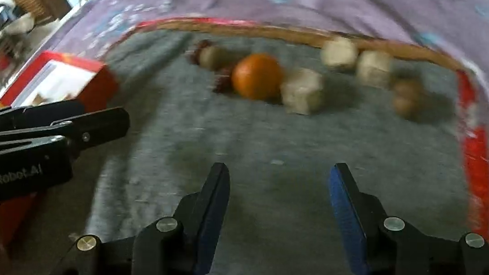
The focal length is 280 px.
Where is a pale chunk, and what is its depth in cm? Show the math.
Position in the image: (303, 92)
Edge pixels: (297, 113), (306, 68)
Apparent span = √((306 − 297)² + (113 − 68)²) = 46 px
Real span ≈ 3.2 cm
Depth = focal length × real span ÷ apparent span = 280 × 3.2 ÷ 46 = 19.5 cm
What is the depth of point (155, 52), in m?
0.273
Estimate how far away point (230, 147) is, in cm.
18.9
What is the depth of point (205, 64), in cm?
22.8
